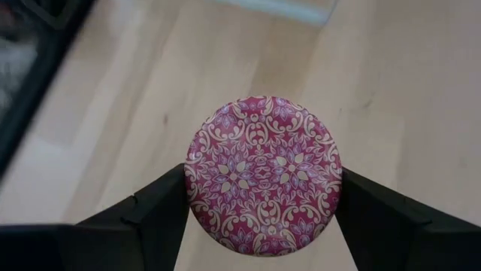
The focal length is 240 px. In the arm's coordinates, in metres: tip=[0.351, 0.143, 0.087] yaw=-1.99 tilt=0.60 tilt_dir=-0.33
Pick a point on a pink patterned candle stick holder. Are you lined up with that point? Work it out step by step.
Pink patterned candle stick holder: pixel (263, 175)
Going straight down, the gripper lands at: (263, 176)
Offset right in the image: about -0.001 m
Offset up in the image: about 0.000 m
Image right, in the arm's axes = (cos(yaw), sin(yaw)) = (cos(-1.99), sin(-1.99)) = (-0.407, -0.913)
Image up, in the arm's axes = (-sin(yaw), cos(yaw)) = (0.913, -0.407)
Move = offset right * image right + offset up * image up = -0.001 * (-0.407, -0.913) + 0.000 * (0.913, -0.407) = (0.000, 0.001) m
Goal = tip + move = (0.351, 0.143) + (0.000, 0.001) = (0.351, 0.144) m
Length of the move = sqrt(0.000^2 + 0.001^2) = 0.001 m
Lined up (within 0.02 m)? 0.001 < 0.02, so yes
